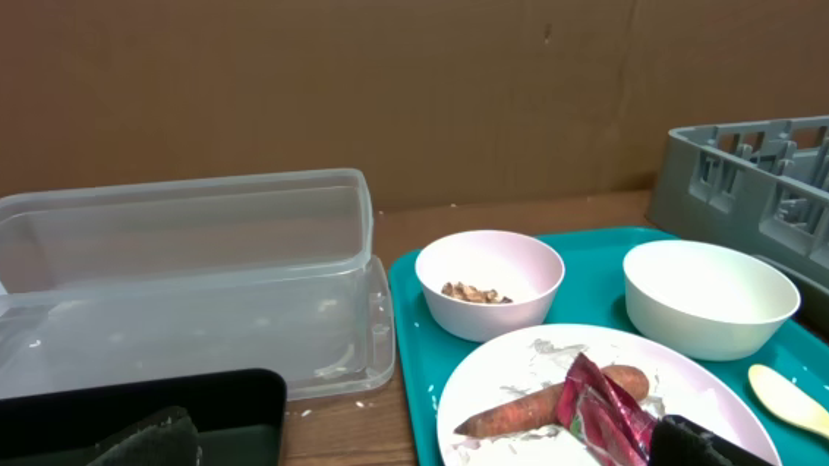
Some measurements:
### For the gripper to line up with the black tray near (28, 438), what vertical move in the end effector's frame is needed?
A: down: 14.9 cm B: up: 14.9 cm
A

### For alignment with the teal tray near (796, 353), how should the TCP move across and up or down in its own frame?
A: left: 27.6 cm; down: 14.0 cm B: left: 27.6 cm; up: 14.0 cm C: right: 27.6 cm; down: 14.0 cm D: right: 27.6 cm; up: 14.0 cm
C

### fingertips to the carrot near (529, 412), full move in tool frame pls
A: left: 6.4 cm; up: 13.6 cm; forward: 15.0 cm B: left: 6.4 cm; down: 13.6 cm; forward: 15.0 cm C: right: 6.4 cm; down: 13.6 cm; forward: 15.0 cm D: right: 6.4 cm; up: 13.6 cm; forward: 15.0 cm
C

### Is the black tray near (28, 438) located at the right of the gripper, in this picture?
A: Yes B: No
B

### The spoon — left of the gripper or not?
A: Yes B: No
B

